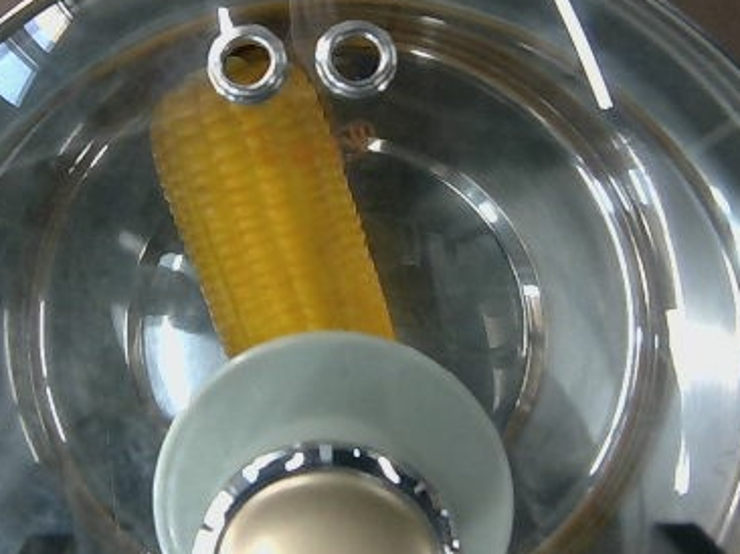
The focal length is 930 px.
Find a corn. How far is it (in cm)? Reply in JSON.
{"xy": [251, 172], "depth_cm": 24.2}
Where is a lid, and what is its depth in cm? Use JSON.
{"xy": [607, 237], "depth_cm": 27.8}
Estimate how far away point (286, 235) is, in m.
0.24
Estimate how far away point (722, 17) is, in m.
0.32
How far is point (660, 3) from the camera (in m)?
0.20
